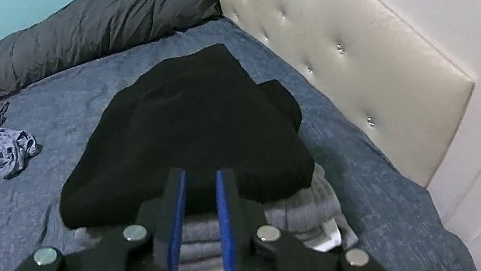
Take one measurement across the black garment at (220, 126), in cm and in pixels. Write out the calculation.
Real span ≈ 22.8 cm
Opposite edges: (85, 150), (299, 113)
Span in pixels = sqrt((299 - 85)^2 + (150 - 113)^2) = 217 px
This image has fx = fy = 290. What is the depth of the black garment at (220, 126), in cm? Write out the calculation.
Depth = focal length * real span / span in pixels = 290 * 22.8 / 217 = 30.5 cm
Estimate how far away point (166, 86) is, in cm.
33.3
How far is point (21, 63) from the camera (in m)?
0.931
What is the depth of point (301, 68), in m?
0.623
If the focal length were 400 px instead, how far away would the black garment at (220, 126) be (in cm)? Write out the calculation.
Depth = focal length * real span / span in pixels = 400 * 22.8 / 217 = 42.0 cm
